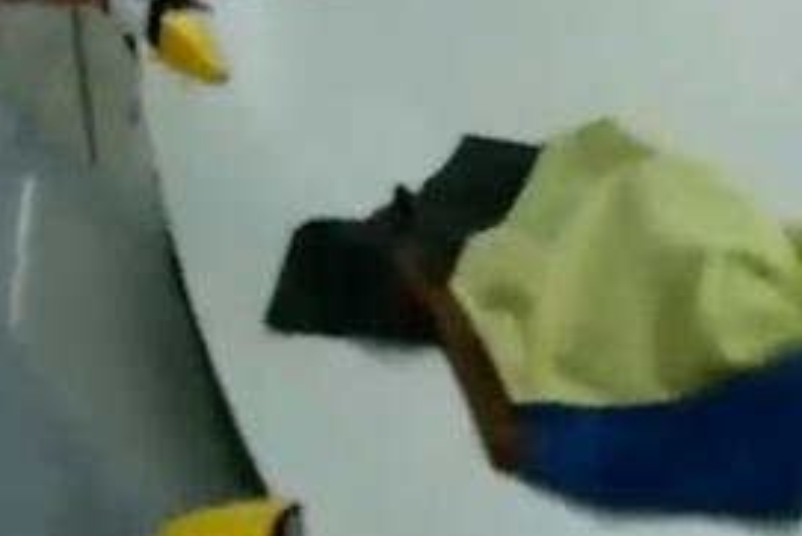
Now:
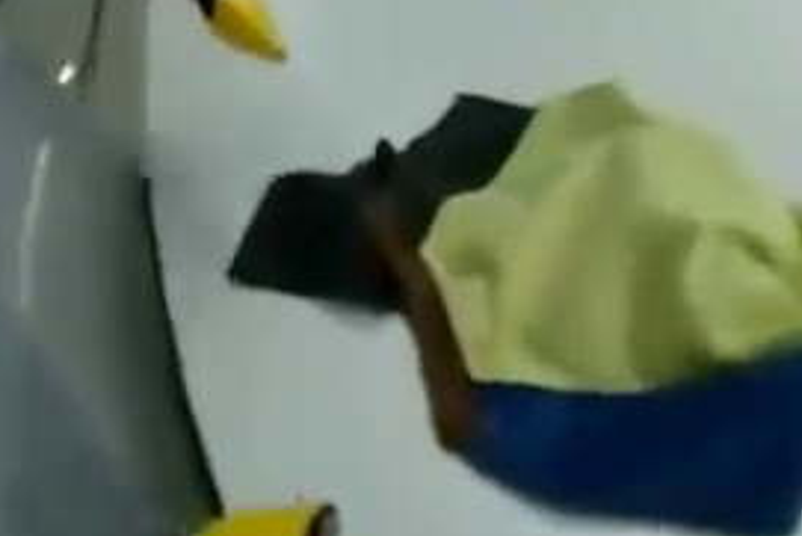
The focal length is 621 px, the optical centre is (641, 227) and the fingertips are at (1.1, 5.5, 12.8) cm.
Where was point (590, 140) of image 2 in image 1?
[597, 176]
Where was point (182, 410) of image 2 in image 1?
[236, 454]
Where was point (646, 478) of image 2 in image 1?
[676, 479]
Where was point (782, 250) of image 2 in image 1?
[781, 267]
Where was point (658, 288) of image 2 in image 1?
[674, 309]
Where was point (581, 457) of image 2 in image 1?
[619, 465]
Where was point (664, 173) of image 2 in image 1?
[670, 204]
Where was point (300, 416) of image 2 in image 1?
[355, 450]
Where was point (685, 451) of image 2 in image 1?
[708, 452]
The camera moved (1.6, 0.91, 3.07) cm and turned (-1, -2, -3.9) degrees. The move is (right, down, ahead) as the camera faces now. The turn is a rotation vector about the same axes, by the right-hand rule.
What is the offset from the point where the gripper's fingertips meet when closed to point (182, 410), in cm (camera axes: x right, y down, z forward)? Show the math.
In image 1: (236, 454)
Lens distortion: too large to triangulate
Depth: about 22.3 cm
Right of the camera: about -21.5 cm
Down from the camera: about 8.5 cm
From the fingertips = (right, down, depth) - fingertips = (-21.5, 8.5, 22.3) - (1.1, 5.5, 12.8) = (-22.6, 3.0, 9.5) cm
Is that point where the fingertips would close? no
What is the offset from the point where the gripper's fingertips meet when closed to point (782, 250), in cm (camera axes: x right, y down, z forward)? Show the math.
In image 1: (781, 267)
Lens distortion: small
With the camera's turn undone = (781, 267) rotated by (1, 2, 3.9) degrees = (801, 267)
Parallax in x = 801 - 782 = 19 px
Pixels from centre = 801 - 641 = 160 px
Depth = (focal length * move right - pixels from centre * move ahead) / parallax = (621 * 1.6 - 160 * 3.07) / 19 = (993.6 - 491.2) / 19 = 502.4 / 19 = 26.4 cm
Right of the camera = (x - centre x) * depth / focal length = (782 - 641) * 26.4 / 621 = 6.0 cm
Down from the camera = (y - centre y) * depth / focal length = (250 - 227) * 26.4 / 621 = 1.0 cm
From the fingertips = (right, down, depth) - fingertips = (6.0, 1.0, 26.4) - (1.1, 5.5, 12.8) = (4.9, -4.5, 13.6) cm
Is that point where the fingertips would close? no
